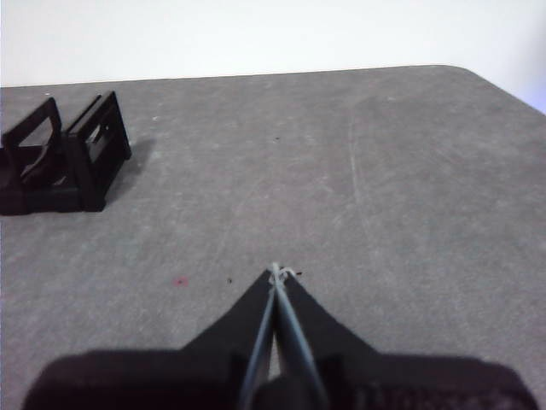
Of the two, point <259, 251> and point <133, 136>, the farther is point <133, 136>.
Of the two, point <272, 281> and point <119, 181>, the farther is point <119, 181>.
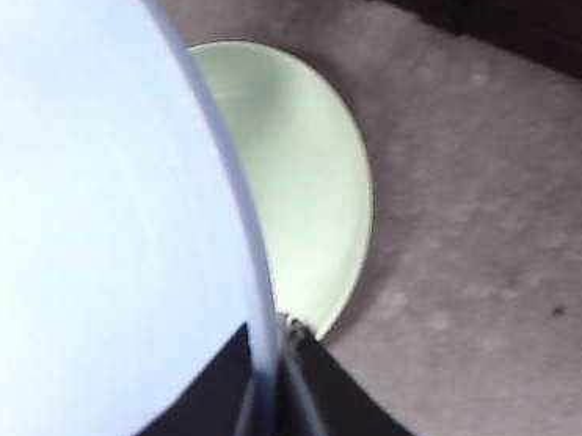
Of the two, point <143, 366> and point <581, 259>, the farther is point <581, 259>.
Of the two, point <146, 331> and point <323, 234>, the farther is point <323, 234>.
